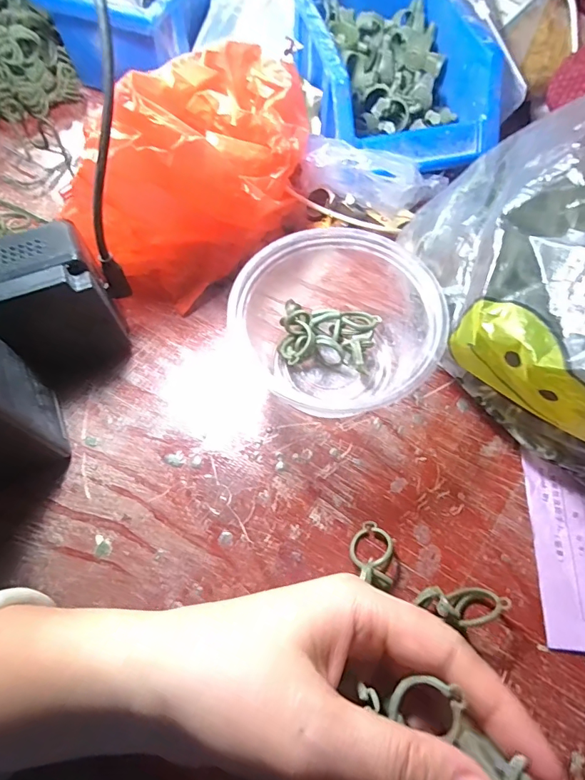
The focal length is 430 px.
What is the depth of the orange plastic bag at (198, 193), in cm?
28.0
